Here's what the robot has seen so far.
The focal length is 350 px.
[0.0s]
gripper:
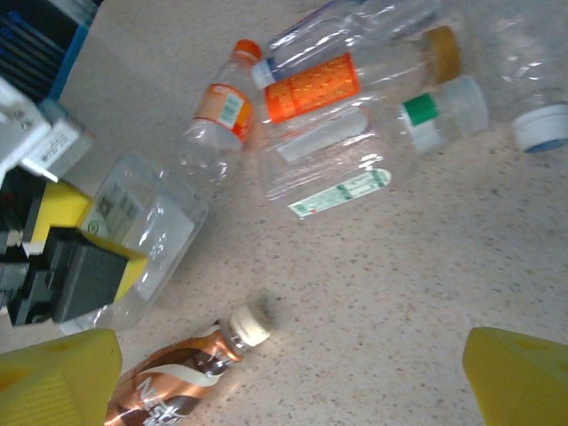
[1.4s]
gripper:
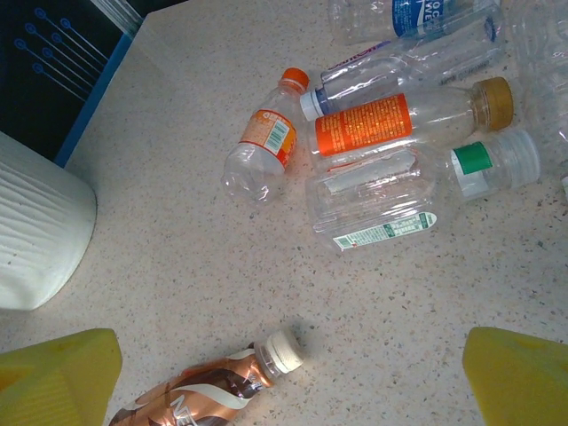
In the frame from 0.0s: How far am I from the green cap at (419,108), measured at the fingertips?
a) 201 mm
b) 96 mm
a
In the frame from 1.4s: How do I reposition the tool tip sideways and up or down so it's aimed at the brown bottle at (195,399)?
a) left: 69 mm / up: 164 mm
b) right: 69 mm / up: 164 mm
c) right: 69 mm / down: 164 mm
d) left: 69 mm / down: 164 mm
d
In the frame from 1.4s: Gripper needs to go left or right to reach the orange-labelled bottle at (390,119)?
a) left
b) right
b
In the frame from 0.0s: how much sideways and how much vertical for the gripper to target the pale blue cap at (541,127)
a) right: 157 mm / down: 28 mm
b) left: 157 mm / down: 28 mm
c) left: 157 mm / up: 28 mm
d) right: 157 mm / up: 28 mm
d
